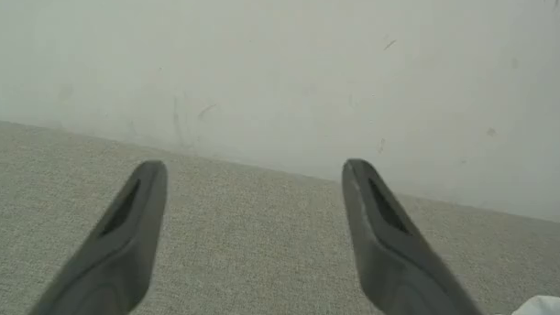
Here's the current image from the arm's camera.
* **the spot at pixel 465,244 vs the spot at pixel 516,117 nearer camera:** spot at pixel 465,244
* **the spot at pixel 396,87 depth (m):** 0.524
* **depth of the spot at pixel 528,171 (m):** 0.566
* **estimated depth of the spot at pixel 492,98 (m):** 0.524
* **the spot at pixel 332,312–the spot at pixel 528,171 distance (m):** 0.407
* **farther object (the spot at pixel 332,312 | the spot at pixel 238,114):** spot at pixel 238,114
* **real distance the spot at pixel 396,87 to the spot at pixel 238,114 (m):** 0.190
